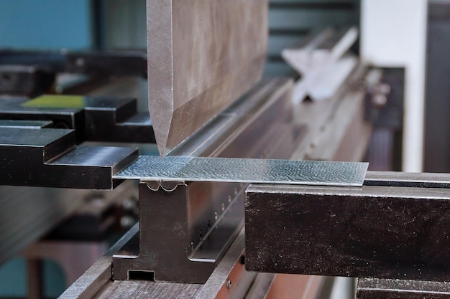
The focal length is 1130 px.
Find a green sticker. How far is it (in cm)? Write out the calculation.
Position in the image: (57, 102)
Edge pixels: (21, 105), (83, 101)
Span in pixels = sqrt((83 - 21)^2 + (105 - 101)^2) = 62 px
Actual span: about 7.1 cm
Distance = focal length * actual span / span in pixels = 1130 * 7.1 / 62 = 129.4 cm
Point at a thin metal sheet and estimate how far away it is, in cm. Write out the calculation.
Position in the image: (245, 171)
Edge pixels: (118, 173), (364, 173)
Span in pixels = 364 - 118 = 246 px
Actual span: about 23.1 cm
Distance = focal length * actual span / span in pixels = 1130 * 23.1 / 246 = 106.1 cm
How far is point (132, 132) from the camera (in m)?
1.267
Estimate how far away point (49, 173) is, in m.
1.068
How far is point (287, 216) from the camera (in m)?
1.021
